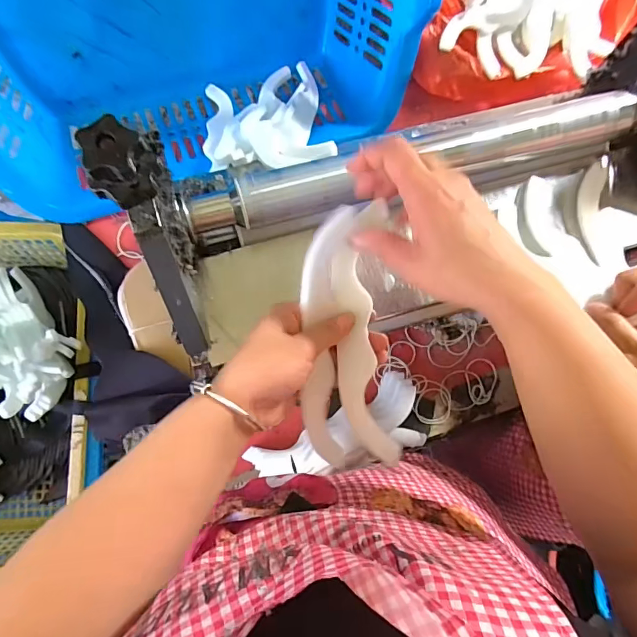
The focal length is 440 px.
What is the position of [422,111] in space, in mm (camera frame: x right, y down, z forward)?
(154, -296, 684)

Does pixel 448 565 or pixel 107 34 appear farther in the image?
pixel 107 34

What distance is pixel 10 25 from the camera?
22.17 inches

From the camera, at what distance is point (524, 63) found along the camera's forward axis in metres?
0.591

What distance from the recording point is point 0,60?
1.887ft

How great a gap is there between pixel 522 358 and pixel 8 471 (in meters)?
0.732

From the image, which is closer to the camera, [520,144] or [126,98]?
[520,144]

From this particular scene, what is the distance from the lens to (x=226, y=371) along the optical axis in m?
0.313

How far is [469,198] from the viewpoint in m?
0.297

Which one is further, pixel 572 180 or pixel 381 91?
pixel 381 91

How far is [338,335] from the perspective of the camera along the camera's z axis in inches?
14.13

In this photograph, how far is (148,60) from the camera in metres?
0.627

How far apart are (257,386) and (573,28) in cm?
63.6

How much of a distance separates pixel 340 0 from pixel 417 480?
0.626 m

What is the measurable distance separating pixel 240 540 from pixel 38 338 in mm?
432

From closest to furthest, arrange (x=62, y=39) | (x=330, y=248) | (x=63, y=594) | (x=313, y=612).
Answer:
(x=313, y=612), (x=63, y=594), (x=330, y=248), (x=62, y=39)

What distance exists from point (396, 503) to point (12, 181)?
1.818ft

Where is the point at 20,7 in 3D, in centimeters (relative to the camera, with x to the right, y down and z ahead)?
(-34.1, -34.9, 55.5)

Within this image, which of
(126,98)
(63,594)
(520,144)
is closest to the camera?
(63,594)

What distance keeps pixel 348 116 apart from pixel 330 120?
0.090 feet

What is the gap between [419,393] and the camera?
1.941 feet

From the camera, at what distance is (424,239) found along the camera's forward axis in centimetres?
29.4

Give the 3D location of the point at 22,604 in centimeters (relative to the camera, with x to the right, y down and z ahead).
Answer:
(-16.8, 16.4, 23.6)
